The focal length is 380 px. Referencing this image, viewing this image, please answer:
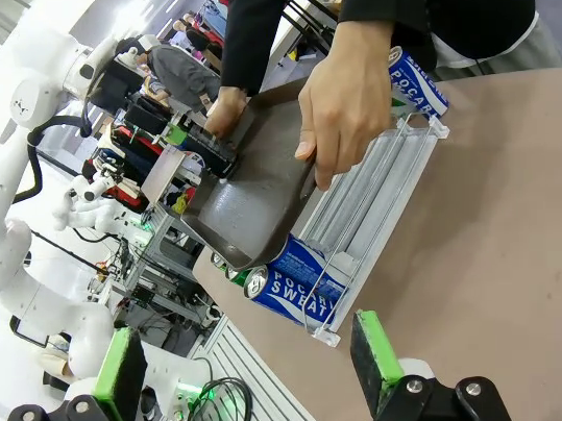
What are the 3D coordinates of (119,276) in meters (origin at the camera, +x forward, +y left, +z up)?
(2.627, 1.205, -0.490)

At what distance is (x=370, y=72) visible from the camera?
14.46 inches

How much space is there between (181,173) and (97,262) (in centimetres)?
126.8

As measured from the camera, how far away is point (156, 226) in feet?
8.393

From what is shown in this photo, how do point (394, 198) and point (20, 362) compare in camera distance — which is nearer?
point (394, 198)

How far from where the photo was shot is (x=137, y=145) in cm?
359.4

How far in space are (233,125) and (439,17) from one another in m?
0.463

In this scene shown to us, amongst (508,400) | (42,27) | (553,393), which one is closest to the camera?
(553,393)

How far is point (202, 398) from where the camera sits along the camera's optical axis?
900 mm

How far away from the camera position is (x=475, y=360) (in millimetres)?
338

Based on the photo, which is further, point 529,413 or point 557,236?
point 557,236

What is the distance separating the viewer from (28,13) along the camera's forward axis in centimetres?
295.5

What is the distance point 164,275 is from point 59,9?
301.6cm

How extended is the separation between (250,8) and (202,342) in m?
2.514

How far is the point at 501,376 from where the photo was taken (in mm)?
305

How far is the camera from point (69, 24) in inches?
127.51

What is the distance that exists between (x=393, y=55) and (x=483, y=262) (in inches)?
13.16

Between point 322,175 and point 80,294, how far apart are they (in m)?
2.618

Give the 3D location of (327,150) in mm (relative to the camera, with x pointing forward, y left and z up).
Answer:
(383, -48, 61)

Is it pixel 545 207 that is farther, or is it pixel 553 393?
pixel 545 207

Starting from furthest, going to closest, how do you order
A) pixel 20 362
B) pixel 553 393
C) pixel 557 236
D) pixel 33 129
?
pixel 20 362 → pixel 33 129 → pixel 557 236 → pixel 553 393

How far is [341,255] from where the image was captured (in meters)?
0.541

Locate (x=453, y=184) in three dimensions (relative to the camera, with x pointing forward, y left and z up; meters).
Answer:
(0.496, -0.242, 0.037)
